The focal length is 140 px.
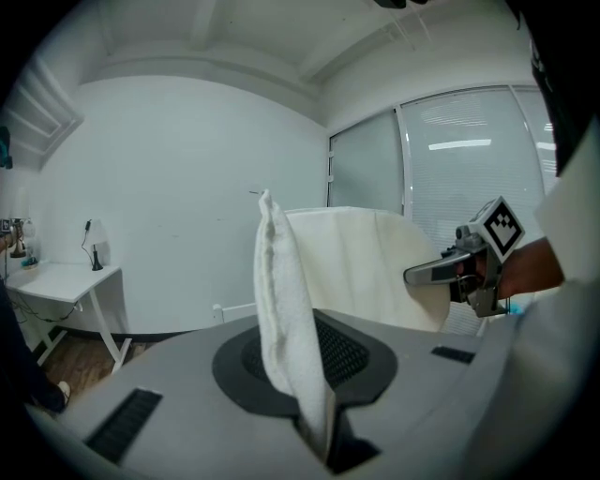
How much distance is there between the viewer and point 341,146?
1.547m

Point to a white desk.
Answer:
(59, 278)

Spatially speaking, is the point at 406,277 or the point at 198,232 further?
the point at 198,232

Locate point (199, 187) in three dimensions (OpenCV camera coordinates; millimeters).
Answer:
(-855, -444, 1023)

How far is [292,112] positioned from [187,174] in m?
1.400

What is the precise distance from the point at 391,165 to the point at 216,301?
211.9 cm

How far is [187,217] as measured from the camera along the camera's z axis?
1.004 m

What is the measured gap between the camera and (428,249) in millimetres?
187

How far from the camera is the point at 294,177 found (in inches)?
59.77

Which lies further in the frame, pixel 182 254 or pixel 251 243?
pixel 251 243

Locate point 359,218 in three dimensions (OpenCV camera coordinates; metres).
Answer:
(0.086, -0.030, 0.191)

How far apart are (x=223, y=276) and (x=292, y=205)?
1013 mm

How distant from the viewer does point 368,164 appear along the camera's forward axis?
1.290m

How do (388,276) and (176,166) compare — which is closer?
(388,276)

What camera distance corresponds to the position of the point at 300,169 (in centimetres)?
154.3

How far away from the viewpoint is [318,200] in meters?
1.729

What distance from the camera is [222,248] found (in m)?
1.196

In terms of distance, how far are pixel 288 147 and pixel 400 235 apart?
1.634 meters
